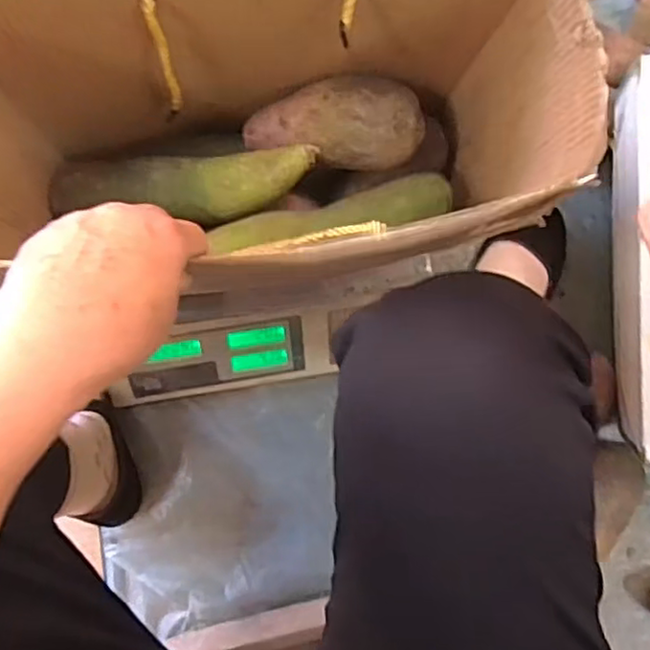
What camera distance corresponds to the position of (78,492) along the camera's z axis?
541 mm

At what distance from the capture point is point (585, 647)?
308 millimetres

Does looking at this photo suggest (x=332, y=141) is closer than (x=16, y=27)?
No

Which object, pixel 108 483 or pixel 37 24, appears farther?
pixel 108 483

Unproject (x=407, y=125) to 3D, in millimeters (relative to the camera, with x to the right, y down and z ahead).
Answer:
(62, -152, 486)

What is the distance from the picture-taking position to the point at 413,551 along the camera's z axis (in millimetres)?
300

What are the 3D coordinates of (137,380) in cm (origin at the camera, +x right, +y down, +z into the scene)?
(-18.9, 5.5, 64.0)

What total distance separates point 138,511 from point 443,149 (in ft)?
1.549

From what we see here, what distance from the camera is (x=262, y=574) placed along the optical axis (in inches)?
26.45

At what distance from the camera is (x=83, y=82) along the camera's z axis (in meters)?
0.448

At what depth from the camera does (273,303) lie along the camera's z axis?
1.976ft

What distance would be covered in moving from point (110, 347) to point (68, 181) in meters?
0.318

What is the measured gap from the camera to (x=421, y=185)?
0.518m

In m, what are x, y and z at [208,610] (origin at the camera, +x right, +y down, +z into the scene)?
(-0.119, 0.289, 0.663)

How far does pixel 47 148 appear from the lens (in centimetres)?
51.8

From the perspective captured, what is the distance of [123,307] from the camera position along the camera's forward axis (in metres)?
0.251

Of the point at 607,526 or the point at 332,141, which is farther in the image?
the point at 607,526

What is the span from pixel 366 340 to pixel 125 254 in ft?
0.397

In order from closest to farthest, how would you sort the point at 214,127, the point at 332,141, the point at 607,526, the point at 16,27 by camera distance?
the point at 16,27, the point at 332,141, the point at 214,127, the point at 607,526

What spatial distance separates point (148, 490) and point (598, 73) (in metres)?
0.558

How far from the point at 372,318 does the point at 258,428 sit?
390 millimetres

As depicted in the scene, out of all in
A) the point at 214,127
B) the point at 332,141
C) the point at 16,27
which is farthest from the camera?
the point at 214,127

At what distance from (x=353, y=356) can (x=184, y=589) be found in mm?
456
